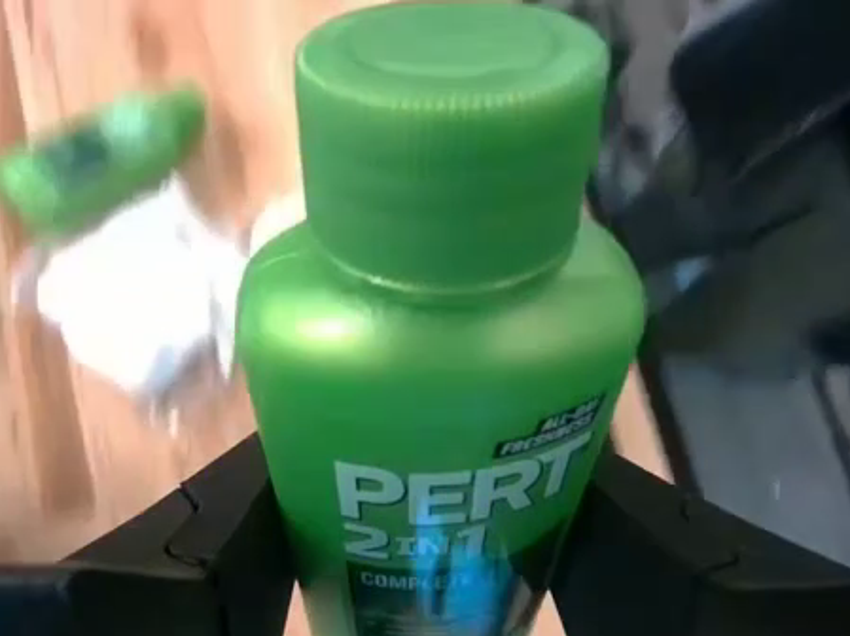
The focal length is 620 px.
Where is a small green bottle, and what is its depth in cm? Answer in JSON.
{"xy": [442, 360], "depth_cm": 5.4}
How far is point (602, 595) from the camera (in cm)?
7.7
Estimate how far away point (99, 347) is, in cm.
26.4
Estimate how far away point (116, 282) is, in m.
0.268
